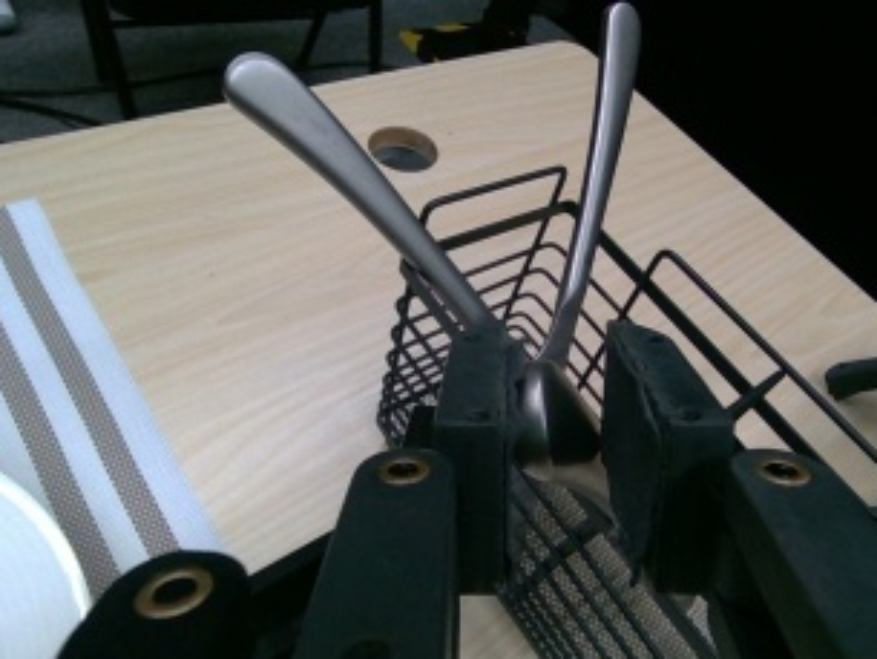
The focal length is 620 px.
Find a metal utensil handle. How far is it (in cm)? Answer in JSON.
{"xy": [265, 93], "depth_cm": 16.7}
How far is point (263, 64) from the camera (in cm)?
16.6
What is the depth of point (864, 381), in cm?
38.3
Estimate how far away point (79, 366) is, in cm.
29.2
